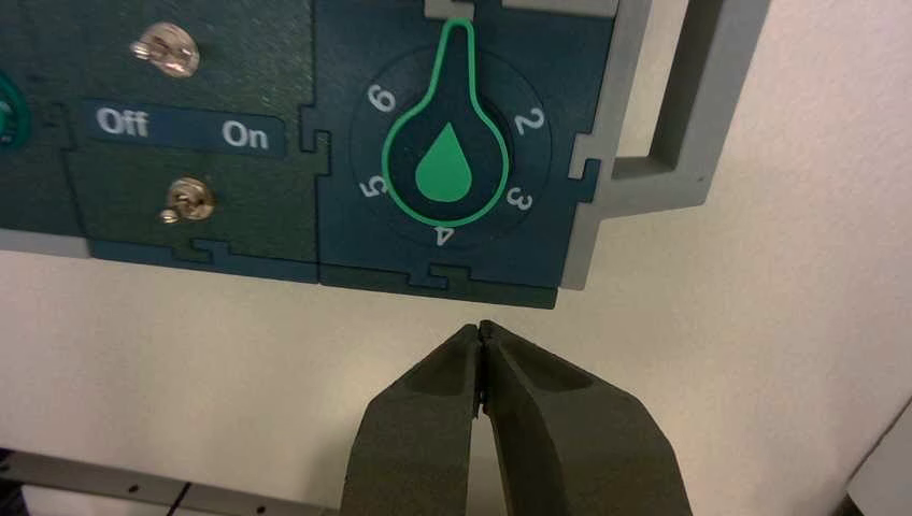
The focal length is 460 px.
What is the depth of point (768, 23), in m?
0.219
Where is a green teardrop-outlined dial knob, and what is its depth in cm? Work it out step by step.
Location: (444, 145)
Opposite edges: (383, 143), (487, 114)
Size in the image = √((487 - 383)² + (143 - 114)²) = 108 px
Physical size ≈ 3.4 cm
Distance = focal length · physical size / size in the image = 460 · 3.4 / 108 = 14.5 cm
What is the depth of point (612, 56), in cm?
15.0
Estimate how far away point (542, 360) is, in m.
0.089
